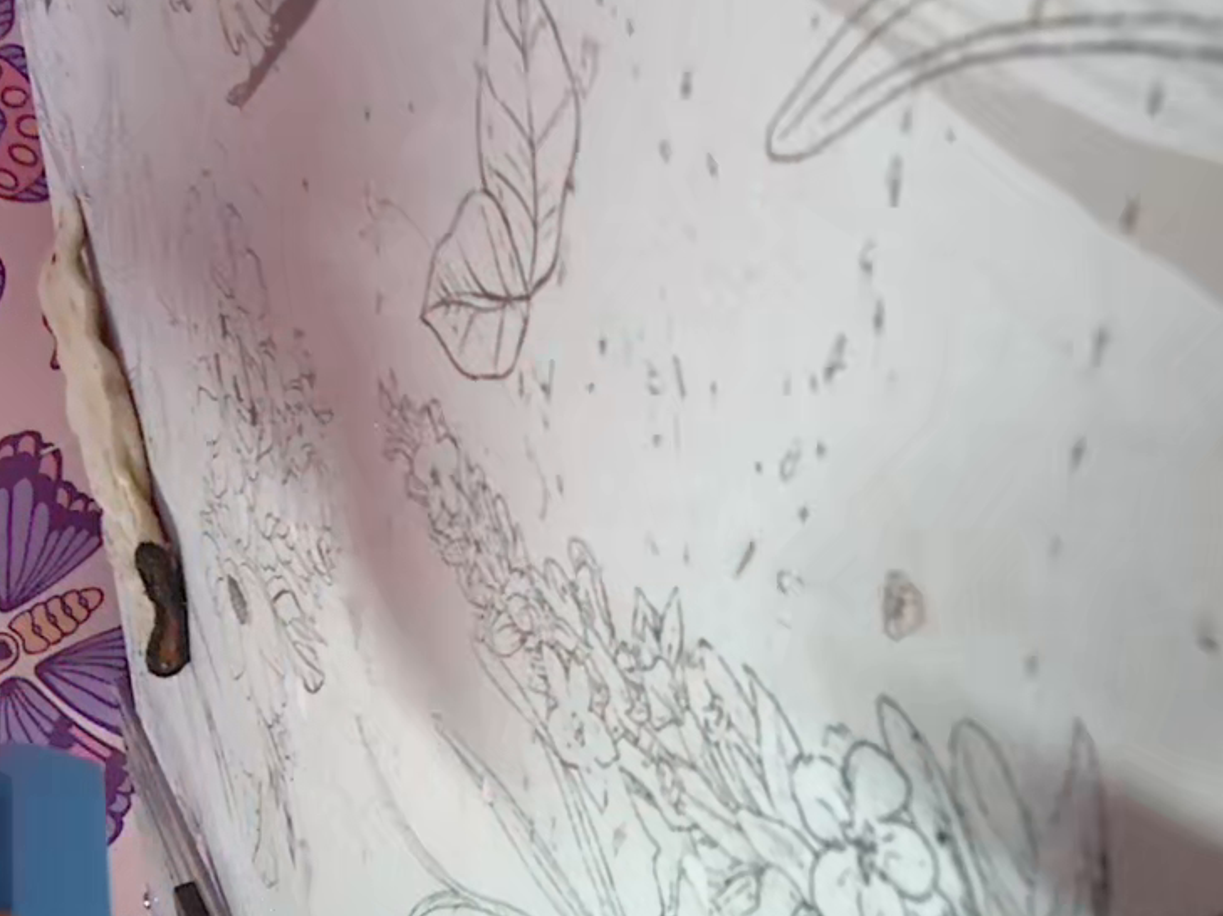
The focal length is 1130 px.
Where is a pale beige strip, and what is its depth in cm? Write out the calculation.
Location: (103, 396)
Endpoints: (53, 244), (177, 671)
Apparent size = √((177 − 53)² + (671 − 244)²) = 445 px
Physical size ≈ 19.9 cm
Depth = focal length × physical size / apparent size = 1130 × 19.9 / 445 = 50.5 cm
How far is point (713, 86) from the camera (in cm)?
11.5
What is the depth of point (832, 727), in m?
0.118
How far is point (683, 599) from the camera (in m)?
0.138
